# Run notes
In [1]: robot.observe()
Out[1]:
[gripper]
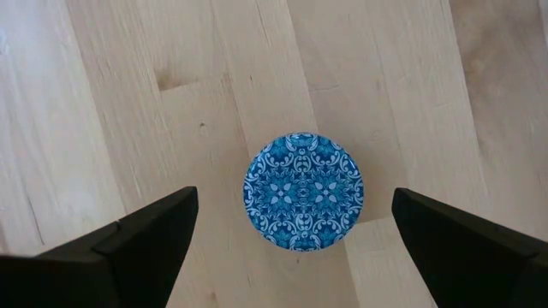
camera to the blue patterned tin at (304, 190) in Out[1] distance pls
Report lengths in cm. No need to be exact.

It's 14 cm away.

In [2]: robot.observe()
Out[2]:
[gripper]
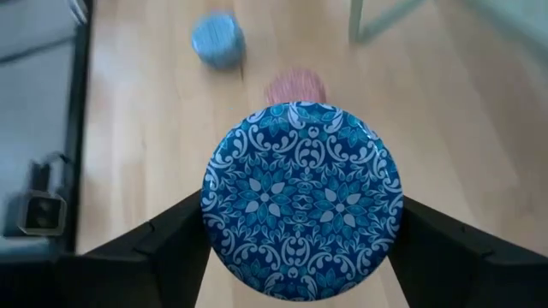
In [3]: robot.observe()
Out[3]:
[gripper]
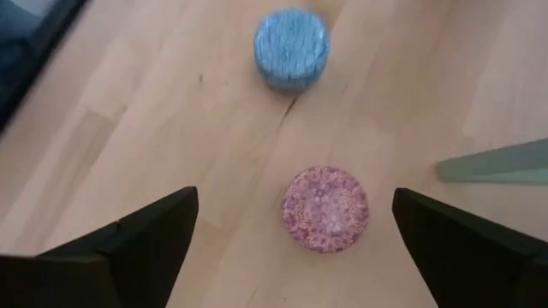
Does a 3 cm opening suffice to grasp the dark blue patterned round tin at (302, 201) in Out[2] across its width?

Nope.

